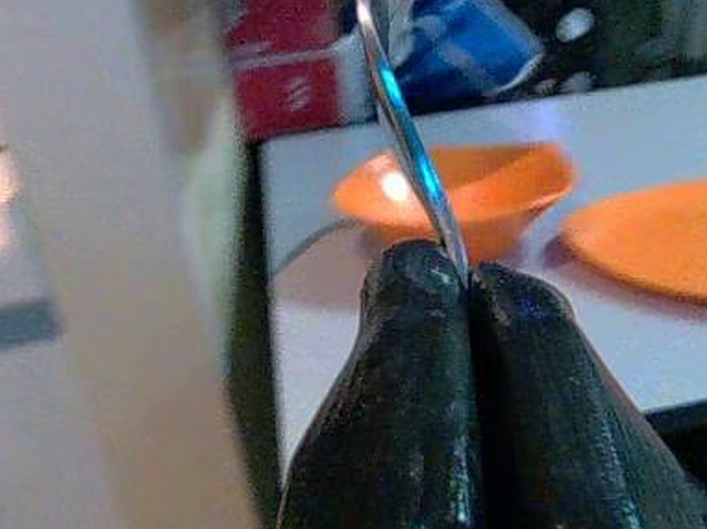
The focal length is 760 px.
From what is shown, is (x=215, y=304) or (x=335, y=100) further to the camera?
(x=335, y=100)

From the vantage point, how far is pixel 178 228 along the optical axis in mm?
461

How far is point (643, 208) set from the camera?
1.878 ft

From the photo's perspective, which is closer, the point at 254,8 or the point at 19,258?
the point at 19,258

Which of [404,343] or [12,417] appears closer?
[404,343]

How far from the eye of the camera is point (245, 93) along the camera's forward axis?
1003 mm

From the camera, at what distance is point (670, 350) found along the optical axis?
15.71 inches

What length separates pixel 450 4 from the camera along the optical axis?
1.085 m

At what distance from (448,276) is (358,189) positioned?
1.640ft

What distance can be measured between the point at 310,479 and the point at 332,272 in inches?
18.79

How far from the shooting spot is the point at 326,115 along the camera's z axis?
1.027 m

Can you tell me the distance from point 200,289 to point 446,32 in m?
0.714

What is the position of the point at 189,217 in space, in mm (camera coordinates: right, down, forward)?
(-104, -31, 488)

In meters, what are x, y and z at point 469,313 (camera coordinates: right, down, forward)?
(0.013, 0.005, 0.083)

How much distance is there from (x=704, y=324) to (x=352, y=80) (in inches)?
27.43

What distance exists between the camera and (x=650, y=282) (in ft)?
1.502

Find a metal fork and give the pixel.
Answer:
[380, 56]

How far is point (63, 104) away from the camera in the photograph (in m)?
0.425
